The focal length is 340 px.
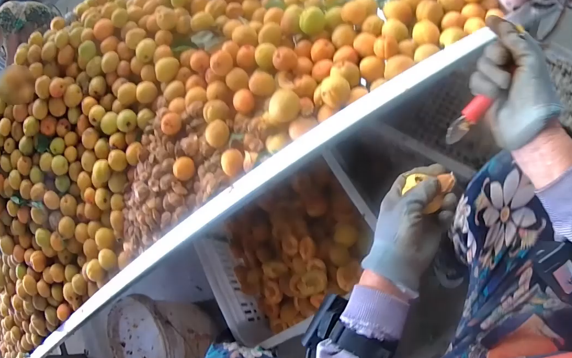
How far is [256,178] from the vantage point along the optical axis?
1.490ft

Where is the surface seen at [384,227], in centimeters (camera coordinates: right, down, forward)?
(9.9, 4.9, 32.8)

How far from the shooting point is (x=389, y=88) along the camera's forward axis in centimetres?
40.4

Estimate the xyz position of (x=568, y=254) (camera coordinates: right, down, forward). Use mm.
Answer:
(238, 70, 210)

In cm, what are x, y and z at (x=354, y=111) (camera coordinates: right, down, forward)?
(8.6, -8.6, 41.9)

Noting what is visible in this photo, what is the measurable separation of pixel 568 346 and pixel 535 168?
0.246m

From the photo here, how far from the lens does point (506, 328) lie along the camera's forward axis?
1.006 ft

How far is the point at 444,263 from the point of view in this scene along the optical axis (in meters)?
0.588

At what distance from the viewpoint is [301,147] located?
1.442 feet

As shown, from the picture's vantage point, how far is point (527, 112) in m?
0.223

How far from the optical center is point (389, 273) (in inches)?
11.79

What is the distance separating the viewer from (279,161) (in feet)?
1.465

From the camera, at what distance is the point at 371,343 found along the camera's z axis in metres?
0.290
